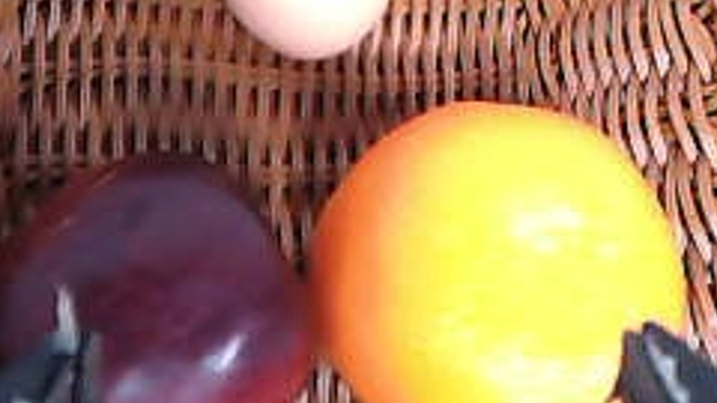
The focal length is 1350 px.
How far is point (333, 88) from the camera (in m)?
0.33
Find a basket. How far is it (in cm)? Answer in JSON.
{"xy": [37, 28], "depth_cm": 31.1}
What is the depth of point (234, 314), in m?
0.24
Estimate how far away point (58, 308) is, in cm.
23.7
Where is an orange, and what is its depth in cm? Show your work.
Position in the image: (494, 246)
Edges: (351, 385), (647, 188)
Size in the image = √((647 − 351)² + (385 − 188)²) = 356 px
Actual size ≈ 7.2 cm
Distance = focal length × actual size / size in the image = 1350 × 7.2 / 356 = 27.3 cm
